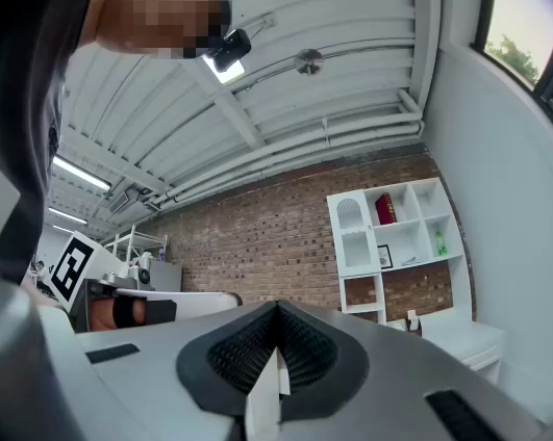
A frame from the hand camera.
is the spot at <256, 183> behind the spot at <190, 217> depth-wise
No

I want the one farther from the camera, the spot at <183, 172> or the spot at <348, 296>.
spot at <183, 172>

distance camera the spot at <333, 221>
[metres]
1.18

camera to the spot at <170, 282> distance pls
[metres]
1.81

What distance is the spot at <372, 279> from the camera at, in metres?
1.18

